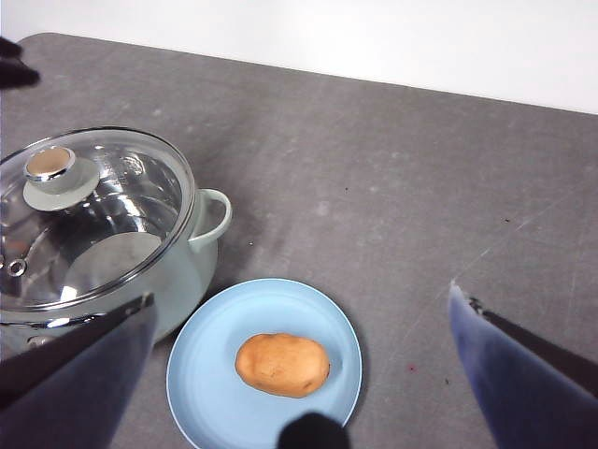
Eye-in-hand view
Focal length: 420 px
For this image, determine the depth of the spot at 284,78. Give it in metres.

0.813 metres

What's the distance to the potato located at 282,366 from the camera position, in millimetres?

404 millimetres

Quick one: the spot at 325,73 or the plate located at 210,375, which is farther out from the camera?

The spot at 325,73

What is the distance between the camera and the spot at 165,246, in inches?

15.7 inches

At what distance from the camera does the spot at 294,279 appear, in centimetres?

52.9 centimetres

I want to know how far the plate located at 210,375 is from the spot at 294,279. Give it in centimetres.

14.9 centimetres

